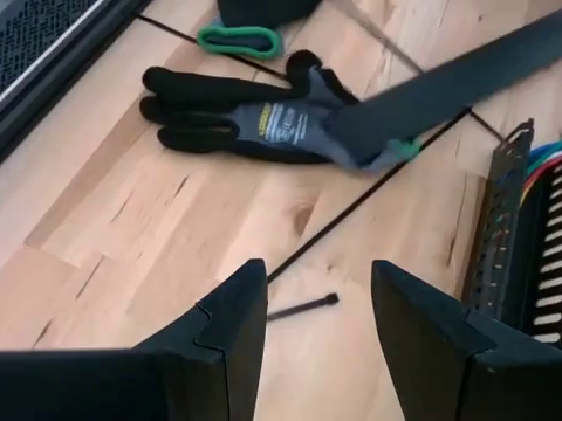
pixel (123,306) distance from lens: 0.256 m.
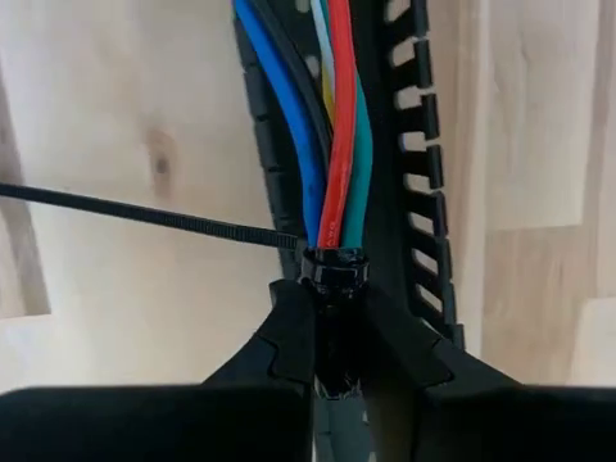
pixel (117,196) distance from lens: 0.155 m.
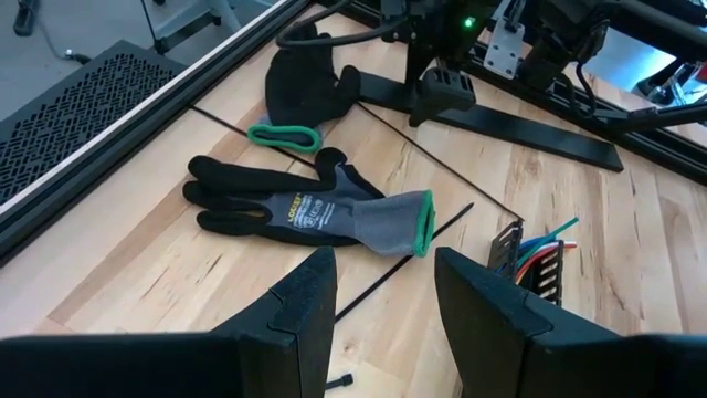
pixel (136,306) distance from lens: 0.269 m.
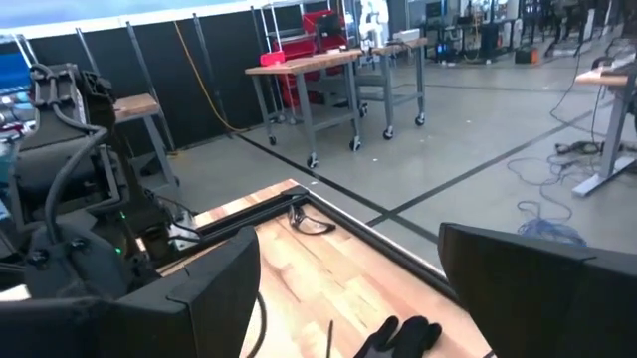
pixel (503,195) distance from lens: 2.269 m.
